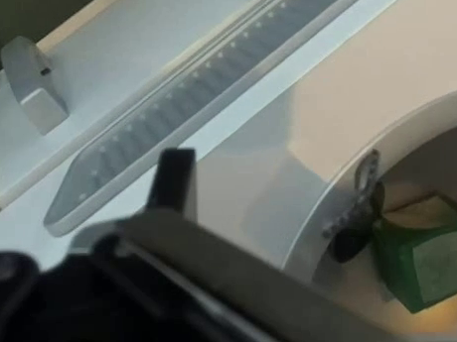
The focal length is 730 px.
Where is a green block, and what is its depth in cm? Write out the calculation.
Position in the image: (427, 250)
Endpoints: (412, 204), (445, 299)
Span in pixels = √((445 − 412)² + (299 − 204)²) = 101 px
Physical span ≈ 3.9 cm
Distance = focal length × physical span ÷ span in pixels = 730 × 3.9 ÷ 101 = 28.2 cm
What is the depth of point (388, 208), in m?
0.29
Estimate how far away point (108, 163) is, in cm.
23.5
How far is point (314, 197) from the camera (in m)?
0.21
